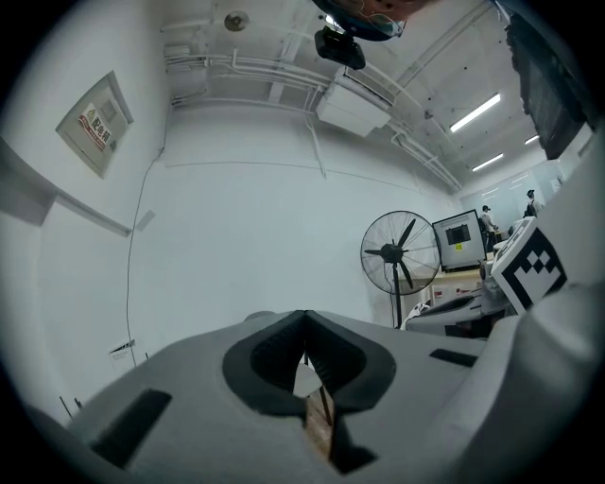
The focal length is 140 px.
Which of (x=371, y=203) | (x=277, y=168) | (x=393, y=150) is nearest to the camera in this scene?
(x=277, y=168)

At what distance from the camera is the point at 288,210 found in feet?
4.370

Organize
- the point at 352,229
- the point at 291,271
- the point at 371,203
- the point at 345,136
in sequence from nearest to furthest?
1. the point at 291,271
2. the point at 352,229
3. the point at 371,203
4. the point at 345,136

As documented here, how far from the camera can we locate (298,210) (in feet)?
4.485

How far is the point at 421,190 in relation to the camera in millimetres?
2723

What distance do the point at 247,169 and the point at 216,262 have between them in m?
0.921

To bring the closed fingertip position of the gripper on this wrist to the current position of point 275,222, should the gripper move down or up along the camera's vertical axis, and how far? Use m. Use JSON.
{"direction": "up", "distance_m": 0.217}

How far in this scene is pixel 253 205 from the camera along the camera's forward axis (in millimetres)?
1219

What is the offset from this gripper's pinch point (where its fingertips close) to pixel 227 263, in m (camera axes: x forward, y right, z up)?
(0.921, -0.594, -0.122)

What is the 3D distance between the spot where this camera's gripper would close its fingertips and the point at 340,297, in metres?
1.351

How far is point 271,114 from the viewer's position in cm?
158.4

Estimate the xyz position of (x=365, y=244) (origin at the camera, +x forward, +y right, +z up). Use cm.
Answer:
(149.9, 69.5, -3.8)

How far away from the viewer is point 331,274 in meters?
1.331

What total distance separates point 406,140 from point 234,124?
2.775 metres

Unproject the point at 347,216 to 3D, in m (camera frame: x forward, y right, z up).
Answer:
(1.585, 0.517, 0.288)

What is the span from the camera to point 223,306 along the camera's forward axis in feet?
3.090

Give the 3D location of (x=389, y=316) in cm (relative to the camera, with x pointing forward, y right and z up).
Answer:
(149.2, 108.9, -94.0)

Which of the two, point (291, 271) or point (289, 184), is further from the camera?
point (289, 184)

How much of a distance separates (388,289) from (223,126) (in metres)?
2.550

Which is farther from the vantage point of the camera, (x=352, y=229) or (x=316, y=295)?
(x=352, y=229)

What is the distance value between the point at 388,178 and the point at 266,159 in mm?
2126

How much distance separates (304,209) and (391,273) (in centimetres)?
105.9

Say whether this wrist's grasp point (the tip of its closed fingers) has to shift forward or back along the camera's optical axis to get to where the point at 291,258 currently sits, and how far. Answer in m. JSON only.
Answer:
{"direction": "forward", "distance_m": 1.119}

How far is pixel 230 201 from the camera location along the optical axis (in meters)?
1.147

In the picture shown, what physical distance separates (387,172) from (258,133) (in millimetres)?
2223

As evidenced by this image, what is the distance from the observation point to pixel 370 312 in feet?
4.578

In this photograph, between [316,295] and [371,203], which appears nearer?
[316,295]
